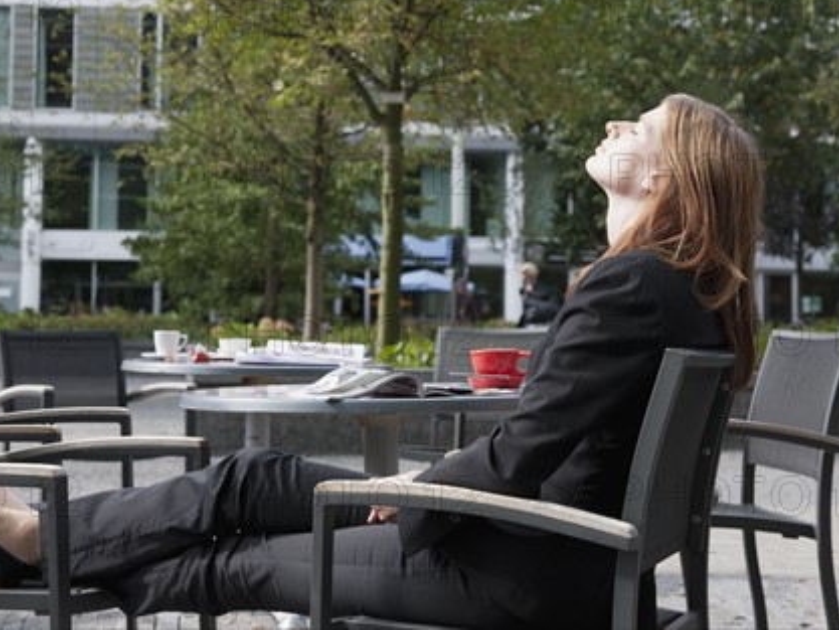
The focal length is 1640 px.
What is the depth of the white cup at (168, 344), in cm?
684.8
